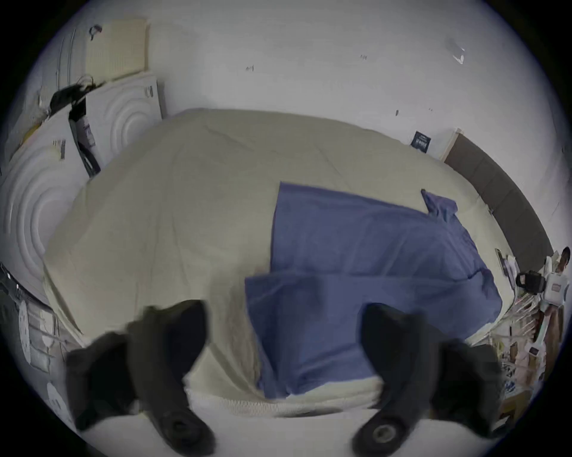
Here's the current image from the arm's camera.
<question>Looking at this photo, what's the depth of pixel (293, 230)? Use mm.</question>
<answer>279 millimetres</answer>
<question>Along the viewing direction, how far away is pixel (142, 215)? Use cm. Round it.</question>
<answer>26 centimetres</answer>
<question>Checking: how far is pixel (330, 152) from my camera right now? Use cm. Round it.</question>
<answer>49 centimetres</answer>
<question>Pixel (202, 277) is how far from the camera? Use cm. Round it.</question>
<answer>21 centimetres</answer>
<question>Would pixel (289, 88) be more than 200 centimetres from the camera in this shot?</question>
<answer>no</answer>
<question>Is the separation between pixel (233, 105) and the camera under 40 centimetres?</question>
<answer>no</answer>
